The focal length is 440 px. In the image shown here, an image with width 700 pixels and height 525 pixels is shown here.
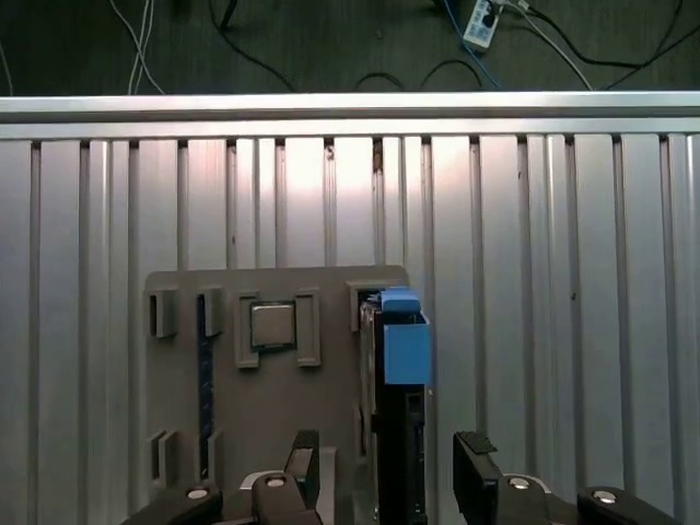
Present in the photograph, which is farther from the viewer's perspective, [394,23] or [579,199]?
[394,23]

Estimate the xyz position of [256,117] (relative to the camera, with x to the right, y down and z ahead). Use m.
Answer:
(-0.075, -0.124, 0.358)

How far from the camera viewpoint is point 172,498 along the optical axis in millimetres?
99

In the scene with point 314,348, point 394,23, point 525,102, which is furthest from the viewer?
point 394,23

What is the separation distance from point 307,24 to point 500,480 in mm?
1295

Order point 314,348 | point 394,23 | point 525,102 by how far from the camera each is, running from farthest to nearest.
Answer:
point 394,23 → point 525,102 → point 314,348

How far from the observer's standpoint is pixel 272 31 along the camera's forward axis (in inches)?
46.39

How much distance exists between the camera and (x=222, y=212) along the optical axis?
0.347m

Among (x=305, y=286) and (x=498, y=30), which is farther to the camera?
(x=498, y=30)

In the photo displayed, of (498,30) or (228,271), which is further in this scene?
(498,30)

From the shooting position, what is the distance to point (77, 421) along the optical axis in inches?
13.34

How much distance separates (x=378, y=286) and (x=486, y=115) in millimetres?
171

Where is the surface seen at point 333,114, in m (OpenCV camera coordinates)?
(-0.012, -0.126, 0.356)

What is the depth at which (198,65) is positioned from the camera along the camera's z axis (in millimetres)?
1176

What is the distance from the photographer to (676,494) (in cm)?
34.8

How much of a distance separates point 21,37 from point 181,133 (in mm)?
1286

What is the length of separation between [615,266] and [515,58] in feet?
3.440

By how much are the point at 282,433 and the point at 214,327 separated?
9.8 cm

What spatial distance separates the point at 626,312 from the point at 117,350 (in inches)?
16.26

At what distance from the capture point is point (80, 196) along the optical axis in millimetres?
347

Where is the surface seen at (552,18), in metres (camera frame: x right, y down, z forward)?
(0.573, -0.697, 1.198)

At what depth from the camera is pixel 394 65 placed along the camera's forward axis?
1.181m

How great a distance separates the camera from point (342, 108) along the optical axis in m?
0.351
